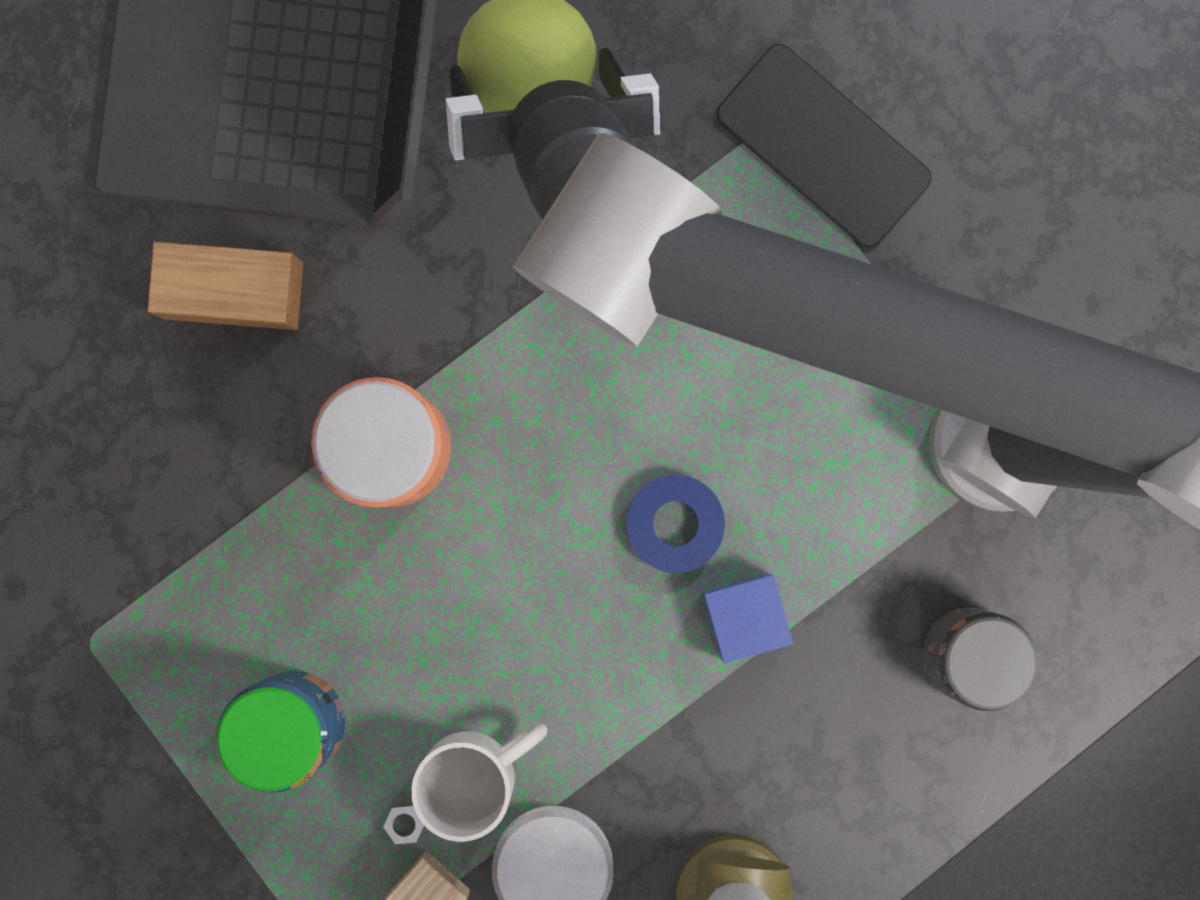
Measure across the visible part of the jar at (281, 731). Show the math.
Real span ≈ 7.1 cm
Edge pixels: (257, 683), (305, 780)
Span in pixels = √((305 - 257)² + (780 - 683)²) = 108 px
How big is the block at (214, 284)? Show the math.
Real span ≈ 10.5 cm
Edge pixels: (150, 279), (300, 291)
Span in pixels = √((300 - 150)² + (291 - 279)²) = 150 px
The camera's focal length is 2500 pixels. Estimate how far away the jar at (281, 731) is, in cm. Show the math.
Distance = focal length × real span / span in pixels = 2500 × 7.1 / 108 = 164.4 cm
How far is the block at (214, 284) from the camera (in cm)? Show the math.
Distance = focal length × real span / span in pixels = 2500 × 10.5 / 150 = 175.0 cm
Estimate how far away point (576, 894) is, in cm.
174.4
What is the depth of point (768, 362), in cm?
178.8
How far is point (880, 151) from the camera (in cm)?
178.5
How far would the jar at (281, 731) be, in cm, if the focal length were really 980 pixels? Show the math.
Distance = focal length × real span / span in pixels = 980 × 7.1 / 108 = 64.4 cm
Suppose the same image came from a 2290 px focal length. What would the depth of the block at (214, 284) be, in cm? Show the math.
Distance = focal length × real span / span in pixels = 2290 × 10.5 / 150 = 160.3 cm
